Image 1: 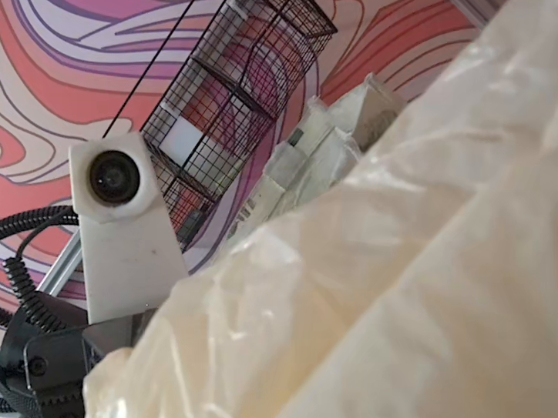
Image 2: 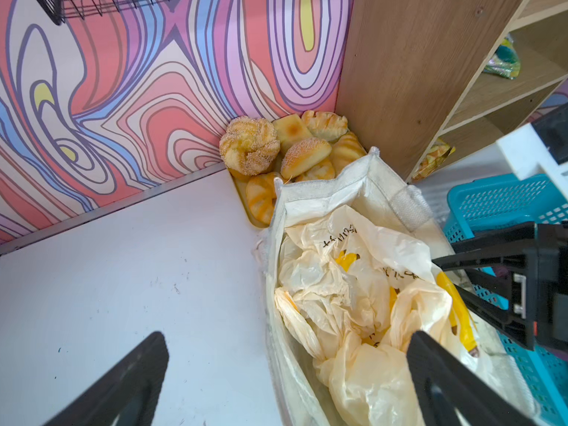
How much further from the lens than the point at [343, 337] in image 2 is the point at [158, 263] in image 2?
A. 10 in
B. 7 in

A

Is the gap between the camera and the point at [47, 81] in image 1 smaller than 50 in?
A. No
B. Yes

B

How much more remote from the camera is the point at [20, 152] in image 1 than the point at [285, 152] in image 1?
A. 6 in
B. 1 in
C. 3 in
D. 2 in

A

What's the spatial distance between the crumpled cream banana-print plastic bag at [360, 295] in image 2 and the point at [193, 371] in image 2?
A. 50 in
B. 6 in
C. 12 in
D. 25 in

C

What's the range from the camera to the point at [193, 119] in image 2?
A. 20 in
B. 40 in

A

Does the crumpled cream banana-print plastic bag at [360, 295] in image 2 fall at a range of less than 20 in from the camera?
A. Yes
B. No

A

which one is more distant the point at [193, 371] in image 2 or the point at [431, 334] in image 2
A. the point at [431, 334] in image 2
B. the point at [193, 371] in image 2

B

